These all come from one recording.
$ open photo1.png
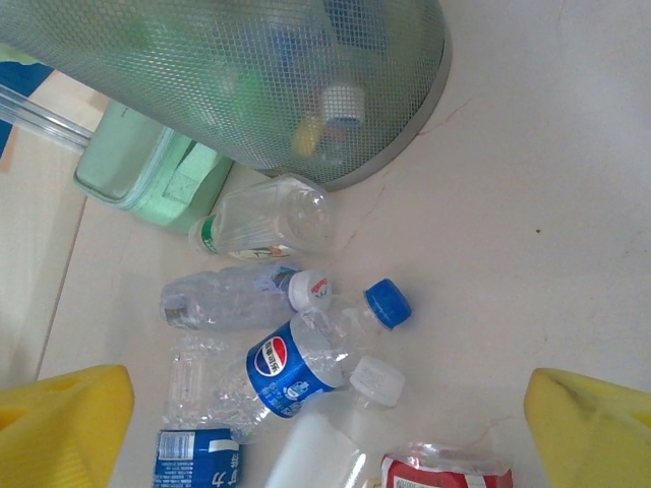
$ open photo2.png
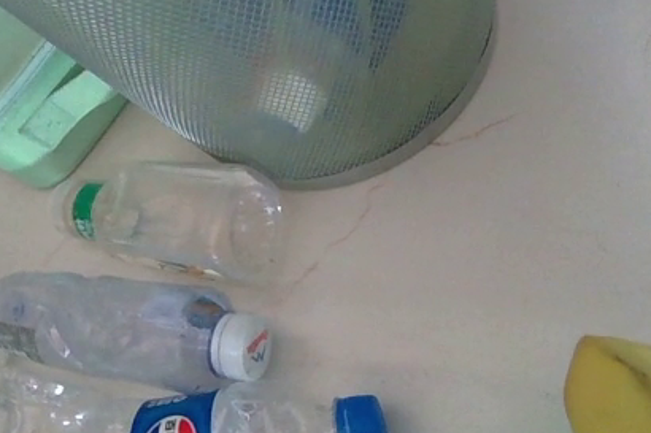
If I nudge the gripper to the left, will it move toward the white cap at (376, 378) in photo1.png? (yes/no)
No
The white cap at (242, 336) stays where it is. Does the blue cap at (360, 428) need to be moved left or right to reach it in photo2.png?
Left
